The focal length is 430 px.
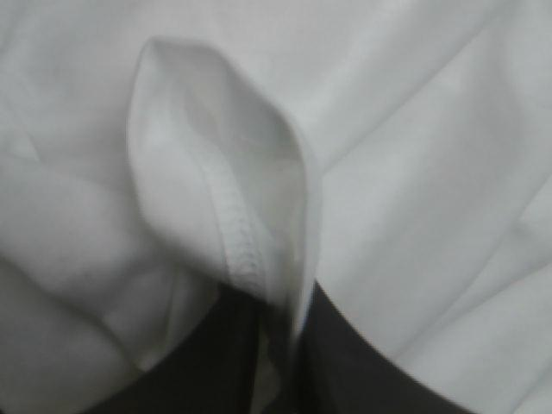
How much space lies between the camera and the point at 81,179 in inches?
4.69

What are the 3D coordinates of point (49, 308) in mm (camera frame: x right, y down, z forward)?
(-61, 33, 117)

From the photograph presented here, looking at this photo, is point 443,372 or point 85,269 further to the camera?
point 443,372

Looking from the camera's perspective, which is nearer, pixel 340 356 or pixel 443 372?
pixel 340 356

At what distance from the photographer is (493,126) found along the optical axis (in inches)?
6.13

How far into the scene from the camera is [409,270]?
0.143 metres

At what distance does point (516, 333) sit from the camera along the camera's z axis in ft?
0.527

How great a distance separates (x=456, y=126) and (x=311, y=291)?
91 millimetres

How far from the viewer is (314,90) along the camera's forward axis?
0.134 meters

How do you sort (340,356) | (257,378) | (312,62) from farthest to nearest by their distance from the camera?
(312,62) > (257,378) > (340,356)

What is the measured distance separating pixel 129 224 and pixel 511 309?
0.142 m

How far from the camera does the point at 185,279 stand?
4.68 inches

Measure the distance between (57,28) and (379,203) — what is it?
0.364 feet

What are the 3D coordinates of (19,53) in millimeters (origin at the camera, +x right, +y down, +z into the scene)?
(-69, -36, 118)

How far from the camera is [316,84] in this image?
0.134 meters

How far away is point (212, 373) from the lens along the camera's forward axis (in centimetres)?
6.9

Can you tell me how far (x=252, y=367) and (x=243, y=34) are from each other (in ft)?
0.310
